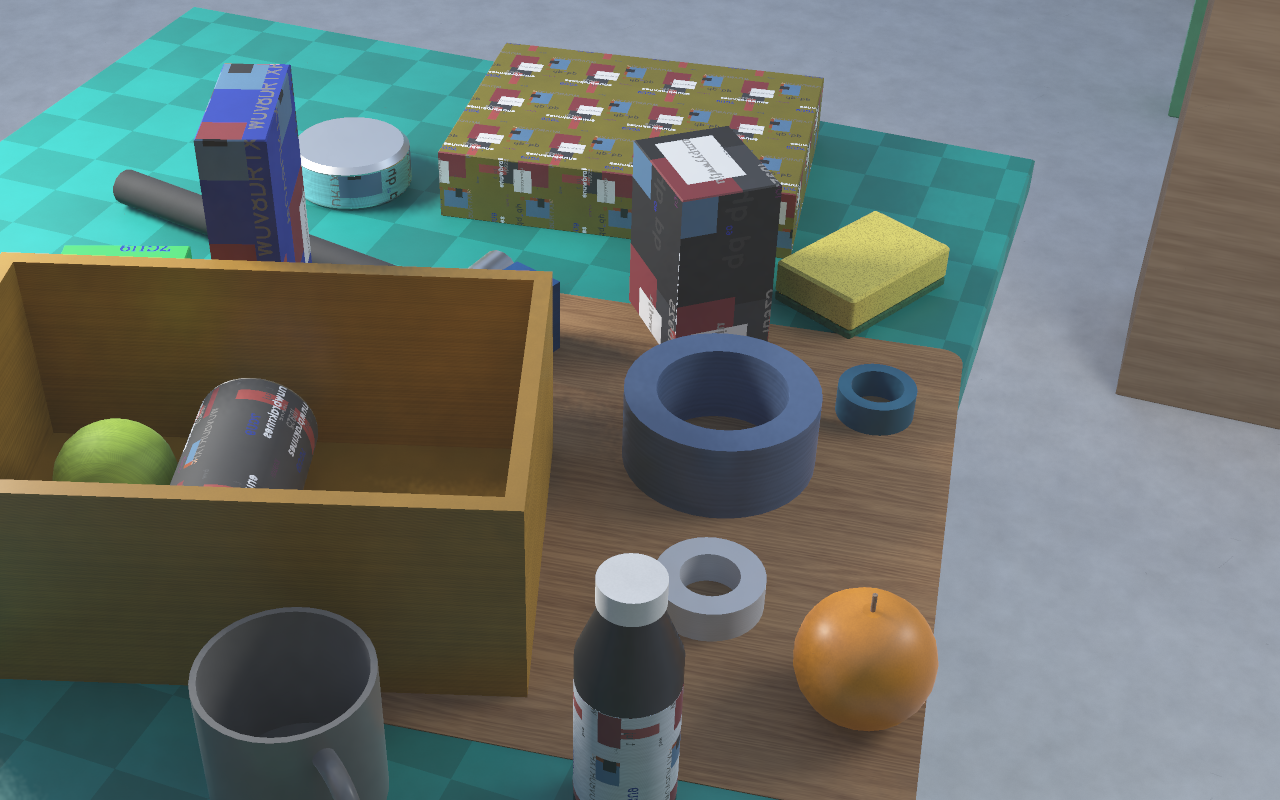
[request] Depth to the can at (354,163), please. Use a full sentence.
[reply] The camera sees the can at (354,163) at a depth of 45 in.
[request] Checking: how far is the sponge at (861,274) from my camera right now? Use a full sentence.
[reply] Measured from the camera, the sponge at (861,274) is 42 in away.
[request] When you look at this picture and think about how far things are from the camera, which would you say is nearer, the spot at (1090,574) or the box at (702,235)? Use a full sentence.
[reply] Of the box at (702,235) and the spot at (1090,574), the one nearer the lens is the box at (702,235).
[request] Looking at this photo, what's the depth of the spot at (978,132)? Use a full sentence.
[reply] The spot at (978,132) appears at a camera distance of 111 in.
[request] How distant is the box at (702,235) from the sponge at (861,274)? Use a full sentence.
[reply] As the crow flies, the sponge at (861,274) to the box at (702,235) is 6 in.
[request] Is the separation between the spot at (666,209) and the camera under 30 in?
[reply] No.
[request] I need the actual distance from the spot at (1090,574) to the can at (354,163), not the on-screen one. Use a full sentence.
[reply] A string stretched from the spot at (1090,574) to the can at (354,163) would measure 44 in.
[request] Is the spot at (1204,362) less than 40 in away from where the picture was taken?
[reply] No.
